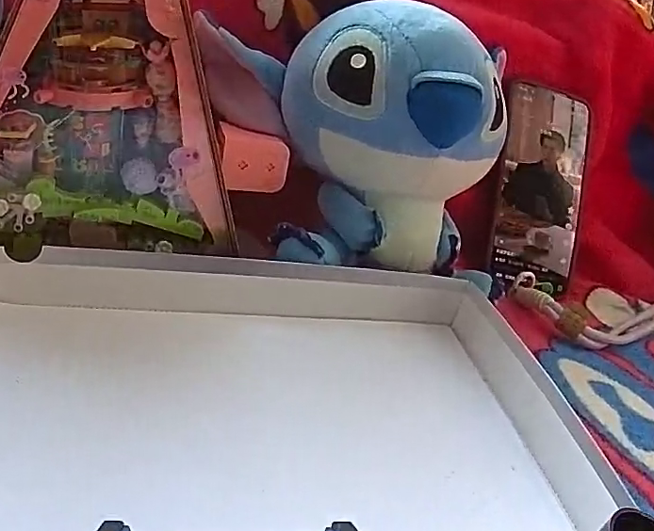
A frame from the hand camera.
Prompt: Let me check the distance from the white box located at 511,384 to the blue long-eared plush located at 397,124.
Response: 15.5 cm

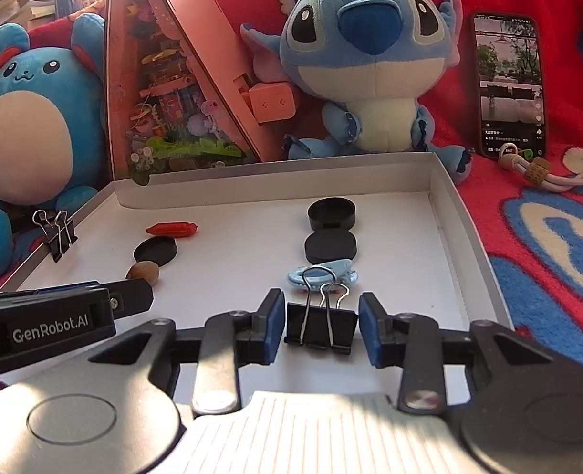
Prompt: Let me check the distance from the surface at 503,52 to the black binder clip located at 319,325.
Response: 33.2 cm

